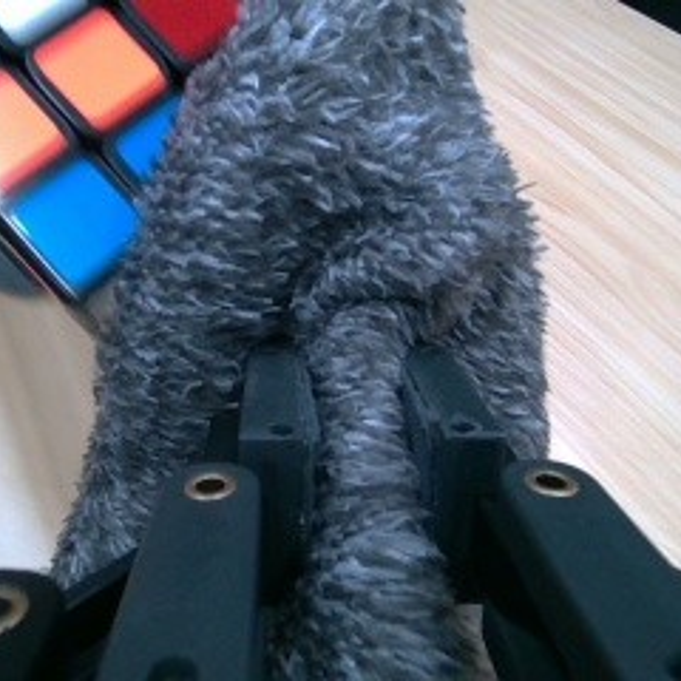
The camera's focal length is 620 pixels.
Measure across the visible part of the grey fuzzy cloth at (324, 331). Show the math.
Actual span ≈ 7.3 cm
Opposite edges: (118, 288), (543, 377)
Span in pixels = sqrt((543 - 118)^2 + (377 - 288)^2) = 434 px
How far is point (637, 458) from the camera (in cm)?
22.2
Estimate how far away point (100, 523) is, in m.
0.097
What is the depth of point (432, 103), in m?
0.094
